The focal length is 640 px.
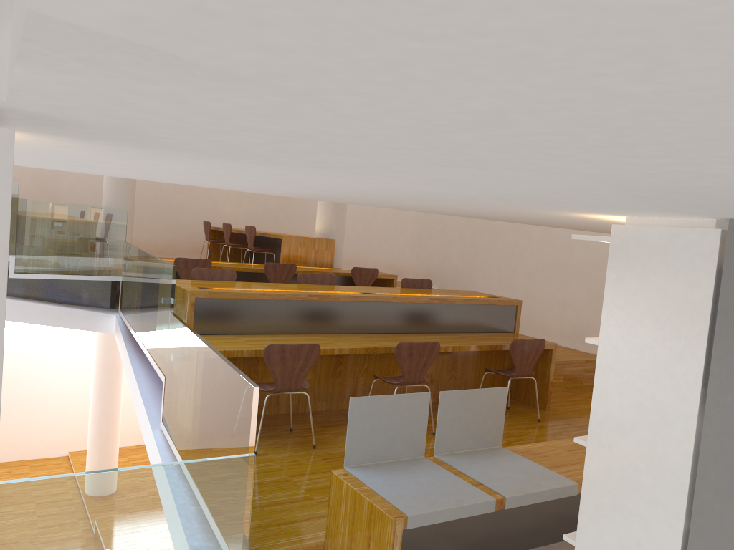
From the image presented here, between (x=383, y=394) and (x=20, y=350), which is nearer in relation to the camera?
(x=383, y=394)

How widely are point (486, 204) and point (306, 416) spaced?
3.22m

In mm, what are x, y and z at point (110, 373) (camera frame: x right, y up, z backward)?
(-3600, -1381, -8904)

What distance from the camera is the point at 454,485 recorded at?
2829 mm

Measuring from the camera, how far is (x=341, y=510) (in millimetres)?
2802

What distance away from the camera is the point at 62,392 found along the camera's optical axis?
34.0 ft

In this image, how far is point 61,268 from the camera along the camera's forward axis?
680 cm

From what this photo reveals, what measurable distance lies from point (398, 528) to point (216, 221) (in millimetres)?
9566

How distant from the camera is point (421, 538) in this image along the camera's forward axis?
10.4ft

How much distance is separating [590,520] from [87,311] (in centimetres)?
625

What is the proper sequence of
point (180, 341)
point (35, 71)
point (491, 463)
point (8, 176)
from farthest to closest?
point (180, 341) → point (491, 463) → point (8, 176) → point (35, 71)

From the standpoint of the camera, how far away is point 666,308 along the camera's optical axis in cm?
181

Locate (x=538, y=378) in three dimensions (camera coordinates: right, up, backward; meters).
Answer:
(1.54, -0.93, -5.71)

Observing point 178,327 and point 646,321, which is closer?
point 646,321

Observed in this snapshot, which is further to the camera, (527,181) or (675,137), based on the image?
(527,181)

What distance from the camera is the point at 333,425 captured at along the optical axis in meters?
4.65

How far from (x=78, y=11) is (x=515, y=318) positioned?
5.91 m

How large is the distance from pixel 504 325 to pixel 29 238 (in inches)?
193

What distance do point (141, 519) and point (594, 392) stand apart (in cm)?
169

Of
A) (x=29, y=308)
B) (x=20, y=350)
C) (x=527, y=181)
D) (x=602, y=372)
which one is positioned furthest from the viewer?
(x=20, y=350)

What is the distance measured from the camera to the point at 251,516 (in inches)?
122

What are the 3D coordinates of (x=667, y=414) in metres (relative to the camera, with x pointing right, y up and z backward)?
(0.85, -0.39, -1.80)

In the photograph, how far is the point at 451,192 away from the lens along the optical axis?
1615 millimetres
